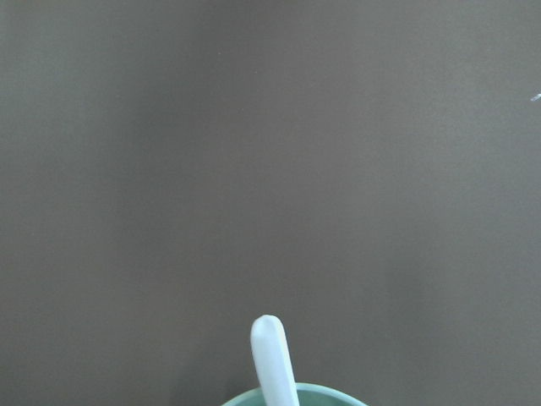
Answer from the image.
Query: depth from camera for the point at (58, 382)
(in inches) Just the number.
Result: 10.6
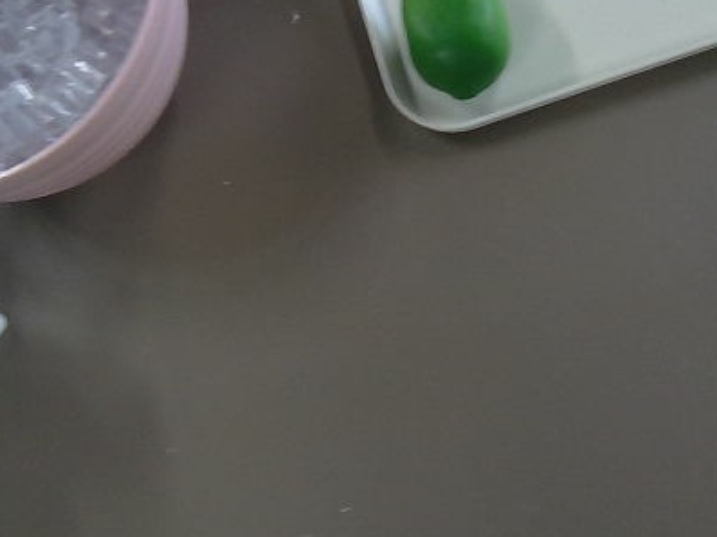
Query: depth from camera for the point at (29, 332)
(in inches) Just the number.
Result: 17.7
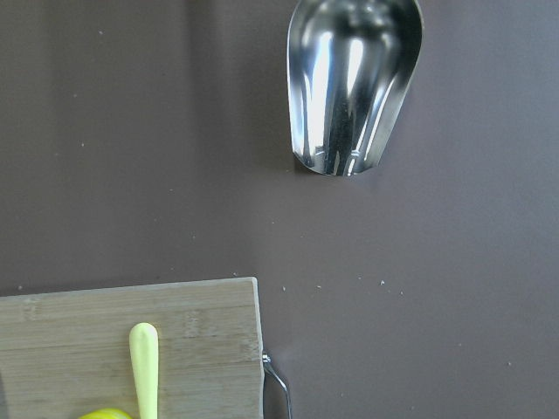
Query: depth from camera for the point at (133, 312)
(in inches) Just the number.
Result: 12.8
